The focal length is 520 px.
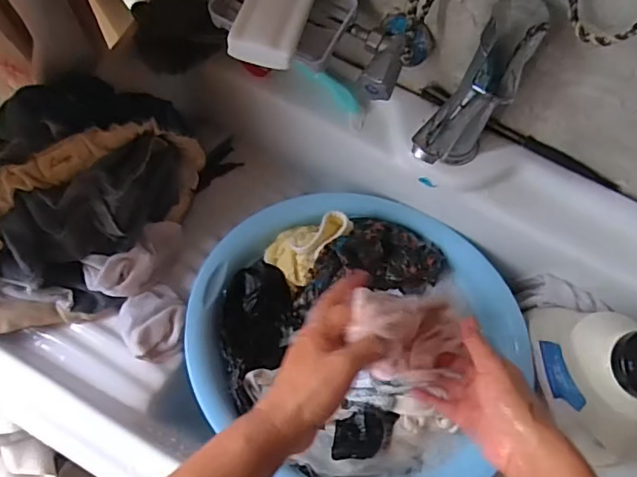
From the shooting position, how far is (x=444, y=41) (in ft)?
1.64

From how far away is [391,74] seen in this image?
48.8cm

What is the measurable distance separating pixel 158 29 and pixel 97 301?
0.31 metres

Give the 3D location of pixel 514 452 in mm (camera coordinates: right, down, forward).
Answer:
(152, 167, 405)

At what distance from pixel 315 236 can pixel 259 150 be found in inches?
7.63

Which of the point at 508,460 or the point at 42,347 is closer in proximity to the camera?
the point at 508,460

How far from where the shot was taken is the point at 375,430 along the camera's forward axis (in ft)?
1.87

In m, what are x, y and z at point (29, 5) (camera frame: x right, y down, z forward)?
(-0.259, -0.209, 0.466)

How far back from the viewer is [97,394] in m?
0.55

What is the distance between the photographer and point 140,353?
55.5cm

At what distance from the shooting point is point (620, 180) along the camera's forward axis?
0.54 metres

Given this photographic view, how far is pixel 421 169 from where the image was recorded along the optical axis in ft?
1.90

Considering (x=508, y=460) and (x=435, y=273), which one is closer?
(x=508, y=460)

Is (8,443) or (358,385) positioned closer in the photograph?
(358,385)

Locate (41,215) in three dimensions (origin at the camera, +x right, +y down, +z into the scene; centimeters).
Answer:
(-26.7, -2.2, 50.4)

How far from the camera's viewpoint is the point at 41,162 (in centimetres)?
49.3

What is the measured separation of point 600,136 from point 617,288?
18.5 centimetres

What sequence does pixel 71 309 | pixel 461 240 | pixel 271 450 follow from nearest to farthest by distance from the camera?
pixel 271 450, pixel 71 309, pixel 461 240

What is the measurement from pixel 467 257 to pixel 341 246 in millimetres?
165

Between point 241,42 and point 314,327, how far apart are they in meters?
0.25

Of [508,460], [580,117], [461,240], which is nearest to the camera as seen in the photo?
[508,460]

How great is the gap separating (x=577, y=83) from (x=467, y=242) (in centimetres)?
22.9

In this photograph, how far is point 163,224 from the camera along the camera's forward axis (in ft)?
2.05
